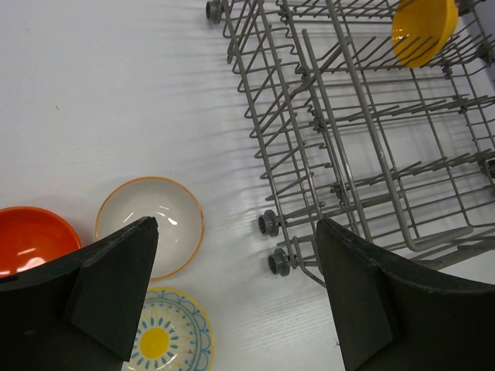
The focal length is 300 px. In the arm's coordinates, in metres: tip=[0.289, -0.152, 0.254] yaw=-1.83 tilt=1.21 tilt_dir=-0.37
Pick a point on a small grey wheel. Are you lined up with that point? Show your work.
Small grey wheel: at (277, 260)
Spot straight below the gripper: (193, 257)
Gap right in the image ≈ 0.106 m
Gap up in the image ≈ -0.002 m
Image right, in the arm's axes = (cos(yaw), sin(yaw)) = (cos(-1.83), sin(-1.83)) = (-0.256, -0.967)
Image up, in the arm's axes = (-sin(yaw), cos(yaw)) = (0.967, -0.256)
Move = gap right × image right + gap up × image up = 0.106 × (-0.256, -0.967) + (-0.002) × (0.967, -0.256) = (-0.029, -0.102) m
Goal = tip + move = (0.289, -0.152) + (-0.029, -0.102) = (0.260, -0.254) m
Distance to move = √((-0.029)² + (-0.102)²) = 0.106 m
Lined up (within 0.02 m)? 0.106 ≥ 0.02, so no
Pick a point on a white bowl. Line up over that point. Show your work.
White bowl: at (158, 197)
Spot straight below the gripper: (193, 257)
Gap right in the image ≈ -0.042 m
Gap up in the image ≈ 0.073 m
Image right, in the arm's axes = (cos(yaw), sin(yaw)) = (cos(-1.83), sin(-1.83)) = (-0.256, -0.967)
Image up, in the arm's axes = (-sin(yaw), cos(yaw)) = (0.967, -0.256)
Move = gap right × image right + gap up × image up = -0.042 × (-0.256, -0.967) + 0.073 × (0.967, -0.256) = (0.081, 0.022) m
Goal = tip + move = (0.289, -0.152) + (0.081, 0.022) = (0.370, -0.130) m
Distance to move = √(0.081² + 0.022²) = 0.084 m
Lined up before the move (within 0.02 m)? 0.084 ≥ 0.02, so no
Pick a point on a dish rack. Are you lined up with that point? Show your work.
Dish rack: at (379, 146)
Spot straight below the gripper: (193, 257)
Gap right in the image ≈ 0.100 m
Gap up in the image ≈ 0.057 m
Image right, in the arm's axes = (cos(yaw), sin(yaw)) = (cos(-1.83), sin(-1.83)) = (-0.256, -0.967)
Image up, in the arm's axes = (-sin(yaw), cos(yaw)) = (0.967, -0.256)
Move = gap right × image right + gap up × image up = 0.100 × (-0.256, -0.967) + 0.057 × (0.967, -0.256) = (0.030, -0.111) m
Goal = tip + move = (0.289, -0.152) + (0.030, -0.111) = (0.319, -0.263) m
Distance to move = √(0.030² + (-0.111)²) = 0.115 m
Lined up (within 0.02 m)? 0.115 ≥ 0.02, so no
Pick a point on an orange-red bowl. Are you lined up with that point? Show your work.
Orange-red bowl: at (36, 236)
Spot straight below the gripper: (193, 257)
Gap right in the image ≈ -0.160 m
Gap up in the image ≈ 0.020 m
Image right, in the arm's axes = (cos(yaw), sin(yaw)) = (cos(-1.83), sin(-1.83)) = (-0.256, -0.967)
Image up, in the arm's axes = (-sin(yaw), cos(yaw)) = (0.967, -0.256)
Move = gap right × image right + gap up × image up = -0.160 × (-0.256, -0.967) + 0.020 × (0.967, -0.256) = (0.060, 0.150) m
Goal = tip + move = (0.289, -0.152) + (0.060, 0.150) = (0.349, -0.002) m
Distance to move = √(0.060² + 0.150²) = 0.162 m
Lined up (within 0.02 m)? 0.162 ≥ 0.02, so no
